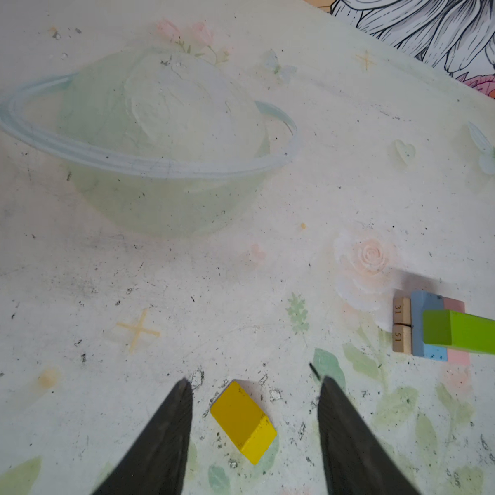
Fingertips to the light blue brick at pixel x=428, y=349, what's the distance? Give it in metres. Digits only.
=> 0.242
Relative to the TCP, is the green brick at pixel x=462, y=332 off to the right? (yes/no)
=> Yes
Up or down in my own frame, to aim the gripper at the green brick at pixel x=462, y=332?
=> down
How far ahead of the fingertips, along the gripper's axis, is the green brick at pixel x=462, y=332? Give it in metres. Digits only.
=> 0.120
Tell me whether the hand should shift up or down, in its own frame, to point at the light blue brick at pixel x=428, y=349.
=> down
